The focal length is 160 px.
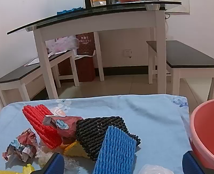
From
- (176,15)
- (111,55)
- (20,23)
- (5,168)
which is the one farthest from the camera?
(111,55)

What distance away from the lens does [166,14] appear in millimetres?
1603

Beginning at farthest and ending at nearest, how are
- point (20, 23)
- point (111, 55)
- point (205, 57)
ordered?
point (111, 55) > point (20, 23) > point (205, 57)

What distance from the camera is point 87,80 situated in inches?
77.11

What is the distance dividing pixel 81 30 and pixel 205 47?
1561 millimetres

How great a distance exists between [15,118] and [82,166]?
279 millimetres

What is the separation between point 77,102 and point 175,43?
1200mm

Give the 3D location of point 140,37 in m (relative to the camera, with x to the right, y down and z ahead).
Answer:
(0.370, -0.575, 1.806)

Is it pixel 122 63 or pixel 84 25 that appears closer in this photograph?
pixel 84 25

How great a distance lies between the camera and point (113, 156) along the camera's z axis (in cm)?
20.3

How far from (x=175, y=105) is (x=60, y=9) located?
6.344 feet

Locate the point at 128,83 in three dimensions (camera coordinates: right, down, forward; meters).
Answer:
(0.229, -0.032, 1.738)

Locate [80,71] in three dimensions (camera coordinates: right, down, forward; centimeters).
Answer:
(-30.8, -18.1, 191.4)

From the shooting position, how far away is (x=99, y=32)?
185.9 centimetres

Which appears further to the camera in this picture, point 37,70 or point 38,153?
point 37,70

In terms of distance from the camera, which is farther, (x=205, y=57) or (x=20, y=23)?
(x=20, y=23)

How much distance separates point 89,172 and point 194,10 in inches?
74.91

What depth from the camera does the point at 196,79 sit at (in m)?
1.647

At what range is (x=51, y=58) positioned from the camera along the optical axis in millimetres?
1369

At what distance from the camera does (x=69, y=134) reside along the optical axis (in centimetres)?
24.2

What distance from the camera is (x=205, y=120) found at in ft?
0.927

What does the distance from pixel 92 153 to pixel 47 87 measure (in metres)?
0.748

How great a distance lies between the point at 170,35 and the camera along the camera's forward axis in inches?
66.38
